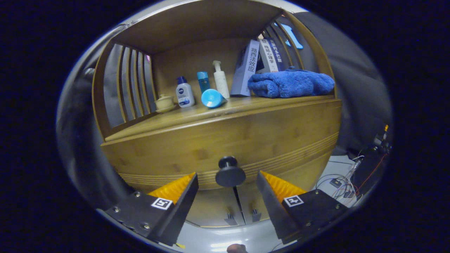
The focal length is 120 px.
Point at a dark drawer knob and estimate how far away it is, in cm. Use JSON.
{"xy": [230, 173], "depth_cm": 13.4}
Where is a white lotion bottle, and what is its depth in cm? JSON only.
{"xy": [184, 92], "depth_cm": 37.9}
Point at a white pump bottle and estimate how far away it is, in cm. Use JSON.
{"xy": [220, 79], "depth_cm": 39.9}
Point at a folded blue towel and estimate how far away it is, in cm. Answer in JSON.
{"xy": [291, 83], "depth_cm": 15.5}
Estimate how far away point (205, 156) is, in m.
0.162
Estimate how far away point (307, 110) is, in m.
0.153
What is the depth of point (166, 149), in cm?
15.3
